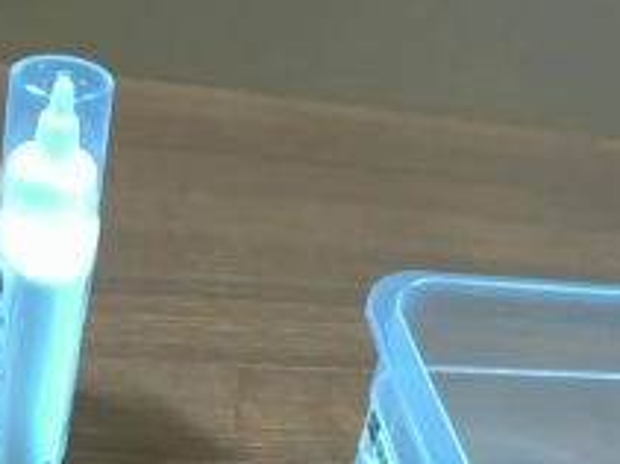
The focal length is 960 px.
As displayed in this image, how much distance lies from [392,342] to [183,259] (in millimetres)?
202

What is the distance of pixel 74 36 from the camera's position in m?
0.585

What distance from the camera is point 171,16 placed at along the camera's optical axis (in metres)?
0.589

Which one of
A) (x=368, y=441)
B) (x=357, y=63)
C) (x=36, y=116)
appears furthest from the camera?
(x=357, y=63)

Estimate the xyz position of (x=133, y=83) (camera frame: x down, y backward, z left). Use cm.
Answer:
(-9.5, -60.2, 11.4)

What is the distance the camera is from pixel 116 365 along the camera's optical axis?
14.89 inches

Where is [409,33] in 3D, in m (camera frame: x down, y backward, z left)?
(-0.130, -0.627, -0.063)

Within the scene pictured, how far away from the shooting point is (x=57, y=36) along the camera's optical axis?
1.911ft

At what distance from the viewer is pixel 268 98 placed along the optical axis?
0.629 meters

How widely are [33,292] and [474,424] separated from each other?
159 millimetres

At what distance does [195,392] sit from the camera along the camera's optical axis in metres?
0.376

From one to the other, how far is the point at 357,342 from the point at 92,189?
19.0 cm

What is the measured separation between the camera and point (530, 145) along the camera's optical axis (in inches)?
25.84

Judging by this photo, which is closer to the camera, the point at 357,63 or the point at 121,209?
the point at 121,209

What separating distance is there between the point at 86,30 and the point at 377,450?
0.391 metres

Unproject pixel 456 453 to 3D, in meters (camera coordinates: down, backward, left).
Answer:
(0.052, -0.233, -0.034)

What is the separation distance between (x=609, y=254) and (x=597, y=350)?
0.794 feet

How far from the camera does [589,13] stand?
0.643 meters

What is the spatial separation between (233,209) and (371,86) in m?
0.187

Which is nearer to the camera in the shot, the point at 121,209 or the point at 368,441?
the point at 368,441

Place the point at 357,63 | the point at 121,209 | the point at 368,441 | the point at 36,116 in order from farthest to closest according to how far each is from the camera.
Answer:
the point at 357,63 > the point at 121,209 > the point at 368,441 > the point at 36,116

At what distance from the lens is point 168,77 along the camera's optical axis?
2.010ft
